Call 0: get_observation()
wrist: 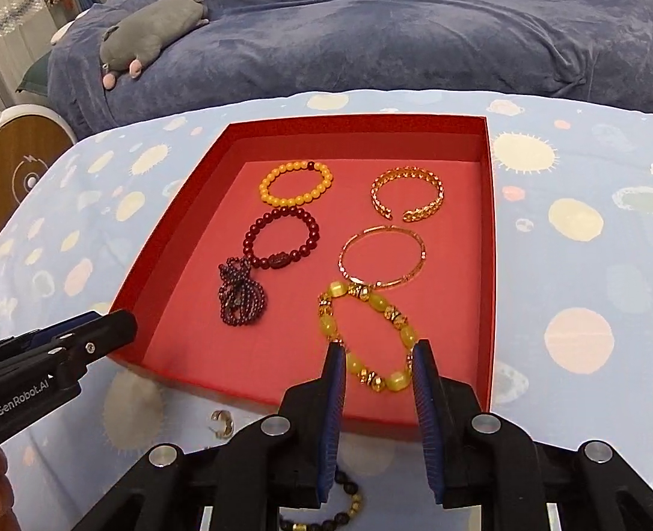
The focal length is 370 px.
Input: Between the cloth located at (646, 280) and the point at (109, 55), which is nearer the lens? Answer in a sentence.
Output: The nearer one is the cloth located at (646, 280).
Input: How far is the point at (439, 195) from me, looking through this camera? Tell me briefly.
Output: Somewhere near 275 millimetres.
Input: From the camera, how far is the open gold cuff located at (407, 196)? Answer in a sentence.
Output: It's about 292 millimetres away.
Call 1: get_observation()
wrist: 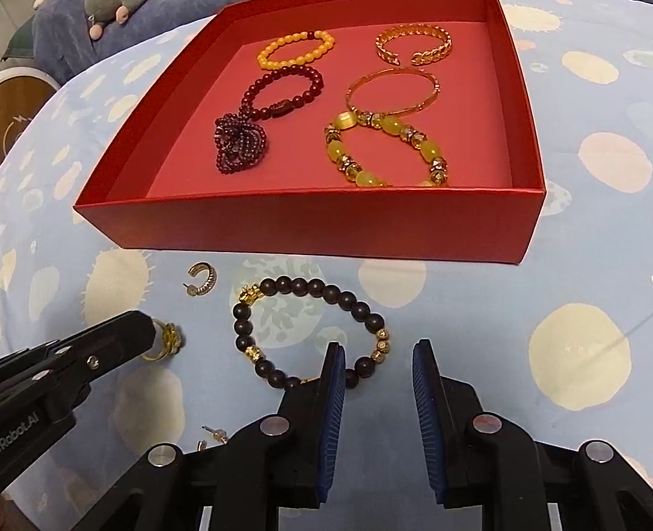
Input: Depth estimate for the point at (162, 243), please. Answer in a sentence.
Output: It's 201 millimetres away.
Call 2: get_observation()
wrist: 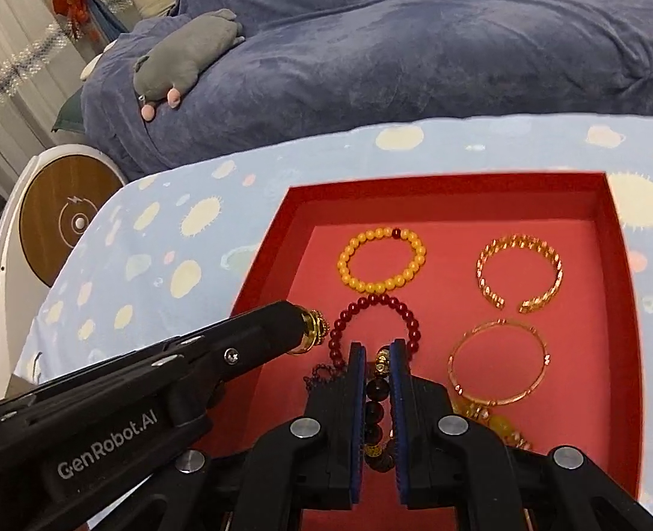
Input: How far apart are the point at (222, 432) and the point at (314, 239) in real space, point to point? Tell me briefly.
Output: Approximately 174 millimetres.
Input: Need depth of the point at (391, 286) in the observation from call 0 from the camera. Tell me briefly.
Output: Roughly 244 millimetres from the viewpoint.
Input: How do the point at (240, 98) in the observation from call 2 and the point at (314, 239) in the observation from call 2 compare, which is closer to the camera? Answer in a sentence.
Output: The point at (314, 239) in the observation from call 2 is closer to the camera.
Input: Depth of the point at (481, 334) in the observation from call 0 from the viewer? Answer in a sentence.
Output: It's 195 millimetres away.
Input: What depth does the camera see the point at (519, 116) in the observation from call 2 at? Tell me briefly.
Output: Approximately 318 millimetres.
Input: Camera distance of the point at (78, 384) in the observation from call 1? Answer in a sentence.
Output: That's 111 millimetres.
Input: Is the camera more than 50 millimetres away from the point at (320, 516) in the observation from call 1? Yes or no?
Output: yes
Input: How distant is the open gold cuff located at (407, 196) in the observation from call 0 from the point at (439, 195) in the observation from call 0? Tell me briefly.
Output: About 27 millimetres, straight-line.
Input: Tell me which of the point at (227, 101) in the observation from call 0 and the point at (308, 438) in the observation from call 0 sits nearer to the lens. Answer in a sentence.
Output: That's the point at (308, 438) in the observation from call 0.
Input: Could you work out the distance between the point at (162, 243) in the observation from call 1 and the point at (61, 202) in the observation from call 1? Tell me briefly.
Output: Looks like 188 millimetres.
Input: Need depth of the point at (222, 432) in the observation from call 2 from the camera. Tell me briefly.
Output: About 225 millimetres from the camera.
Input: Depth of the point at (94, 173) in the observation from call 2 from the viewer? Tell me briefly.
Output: Somewhere near 1051 millimetres.
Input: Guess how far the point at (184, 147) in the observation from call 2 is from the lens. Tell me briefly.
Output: 999 millimetres.
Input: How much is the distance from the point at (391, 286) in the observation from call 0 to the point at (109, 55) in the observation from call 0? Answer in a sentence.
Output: It comes to 1210 millimetres.
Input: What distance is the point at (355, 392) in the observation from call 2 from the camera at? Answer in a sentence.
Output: The point at (355, 392) in the observation from call 2 sits about 92 millimetres away.
